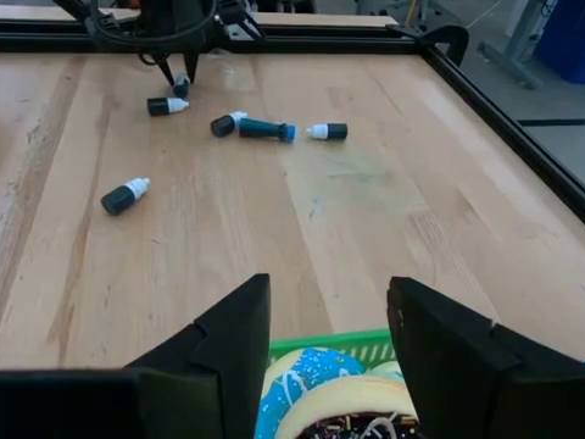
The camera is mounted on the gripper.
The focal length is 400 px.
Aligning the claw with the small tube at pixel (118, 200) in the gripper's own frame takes 0.164 m left and 0.051 m down.
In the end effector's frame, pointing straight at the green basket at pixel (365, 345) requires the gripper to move down.
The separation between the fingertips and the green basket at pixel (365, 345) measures 0.144 m.
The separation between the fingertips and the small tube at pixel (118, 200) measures 0.296 m.
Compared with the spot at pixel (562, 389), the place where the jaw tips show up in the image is higher.
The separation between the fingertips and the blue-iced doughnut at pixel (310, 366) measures 0.115 m.
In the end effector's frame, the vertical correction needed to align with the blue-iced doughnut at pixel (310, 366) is 0.089 m down.
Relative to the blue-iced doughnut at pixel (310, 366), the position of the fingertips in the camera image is higher.
